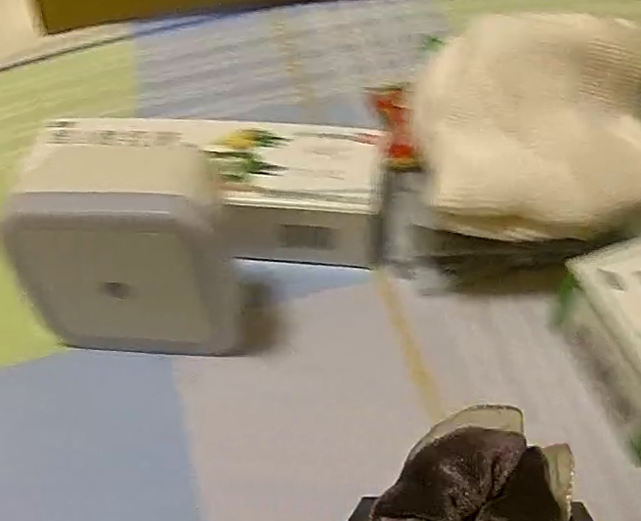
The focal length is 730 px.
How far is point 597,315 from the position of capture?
19.1 cm

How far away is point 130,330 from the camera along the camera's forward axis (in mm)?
208

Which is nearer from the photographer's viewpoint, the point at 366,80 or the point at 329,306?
the point at 329,306

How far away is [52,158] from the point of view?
0.18 metres

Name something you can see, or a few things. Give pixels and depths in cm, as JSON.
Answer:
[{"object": "long white box", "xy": [290, 189], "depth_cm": 22.4}, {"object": "white sock", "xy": [544, 139], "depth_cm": 20.9}]

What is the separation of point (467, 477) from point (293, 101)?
0.669 ft

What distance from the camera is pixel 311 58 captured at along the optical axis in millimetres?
314

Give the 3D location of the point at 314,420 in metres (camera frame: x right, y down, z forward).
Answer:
(-0.002, 0.045, 0.204)

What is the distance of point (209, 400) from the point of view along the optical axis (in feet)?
0.69

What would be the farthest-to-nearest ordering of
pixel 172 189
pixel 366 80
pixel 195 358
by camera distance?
pixel 366 80 > pixel 195 358 > pixel 172 189

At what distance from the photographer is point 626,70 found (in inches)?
9.00

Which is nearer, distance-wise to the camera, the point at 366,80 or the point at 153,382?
the point at 153,382

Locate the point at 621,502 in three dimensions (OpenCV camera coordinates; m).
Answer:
(0.082, 0.067, 0.182)

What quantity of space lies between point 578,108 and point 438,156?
52mm

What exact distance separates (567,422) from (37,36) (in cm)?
30.2

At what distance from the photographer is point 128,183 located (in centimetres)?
17.5

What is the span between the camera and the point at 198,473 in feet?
0.64

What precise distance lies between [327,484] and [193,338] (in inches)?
2.24
